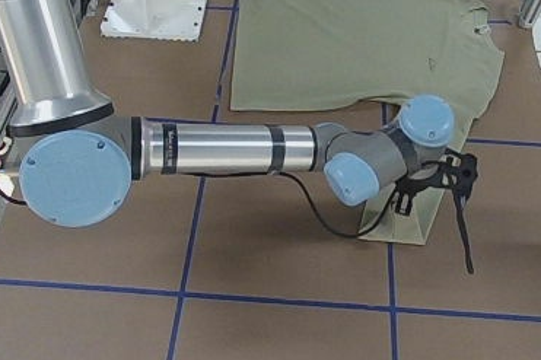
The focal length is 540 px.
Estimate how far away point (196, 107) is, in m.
1.282
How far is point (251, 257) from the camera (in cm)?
106.4
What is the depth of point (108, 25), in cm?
141.9
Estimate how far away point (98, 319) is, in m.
0.991
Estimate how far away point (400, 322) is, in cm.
99.1
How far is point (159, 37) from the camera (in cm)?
140.5
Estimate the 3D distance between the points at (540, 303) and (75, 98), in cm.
89.5
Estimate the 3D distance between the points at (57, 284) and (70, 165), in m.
0.547
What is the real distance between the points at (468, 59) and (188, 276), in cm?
87.0
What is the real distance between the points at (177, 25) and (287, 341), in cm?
85.5
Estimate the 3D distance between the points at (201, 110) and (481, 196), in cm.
65.8
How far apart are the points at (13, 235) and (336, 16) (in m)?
0.942
